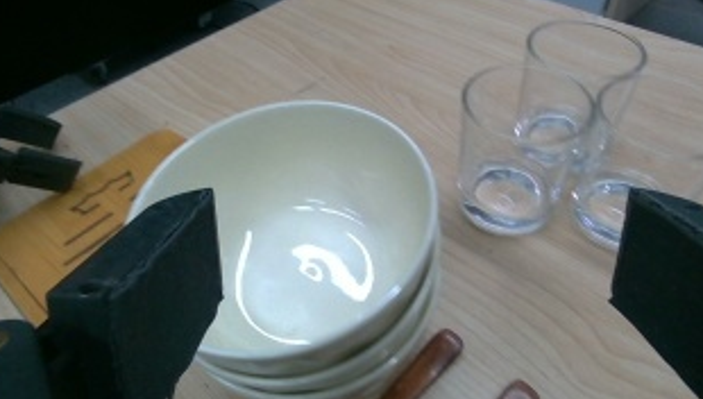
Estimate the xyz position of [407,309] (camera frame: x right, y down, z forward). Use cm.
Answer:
(2.1, 4.1, 18.7)

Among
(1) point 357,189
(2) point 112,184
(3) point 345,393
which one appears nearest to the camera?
(3) point 345,393

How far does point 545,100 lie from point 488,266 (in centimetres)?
11.0

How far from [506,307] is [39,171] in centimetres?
30.4

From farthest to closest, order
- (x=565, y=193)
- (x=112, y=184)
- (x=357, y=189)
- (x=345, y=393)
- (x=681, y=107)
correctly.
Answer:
(x=112, y=184)
(x=565, y=193)
(x=681, y=107)
(x=357, y=189)
(x=345, y=393)

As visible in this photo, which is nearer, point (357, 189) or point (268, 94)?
point (357, 189)

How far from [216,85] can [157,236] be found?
400mm

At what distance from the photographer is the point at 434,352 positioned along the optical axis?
0.26m

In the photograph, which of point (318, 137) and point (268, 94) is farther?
point (268, 94)

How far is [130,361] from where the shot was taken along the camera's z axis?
66mm

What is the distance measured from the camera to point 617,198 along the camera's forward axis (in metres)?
0.27

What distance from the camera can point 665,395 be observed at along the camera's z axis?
0.788 ft

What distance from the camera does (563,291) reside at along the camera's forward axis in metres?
0.28

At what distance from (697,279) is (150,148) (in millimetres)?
373

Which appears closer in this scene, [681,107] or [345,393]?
[345,393]

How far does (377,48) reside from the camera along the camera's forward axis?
1.558 feet

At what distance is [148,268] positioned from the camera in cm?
7.0

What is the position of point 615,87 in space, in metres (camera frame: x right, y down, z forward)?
(0.155, -0.066, 0.279)

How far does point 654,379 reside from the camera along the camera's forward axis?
0.25 m

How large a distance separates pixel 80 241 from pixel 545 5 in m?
0.49

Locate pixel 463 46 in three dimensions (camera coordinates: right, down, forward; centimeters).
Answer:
(11.0, -14.9, 47.0)

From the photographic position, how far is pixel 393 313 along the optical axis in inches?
7.08

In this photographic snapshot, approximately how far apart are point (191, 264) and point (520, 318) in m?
0.23
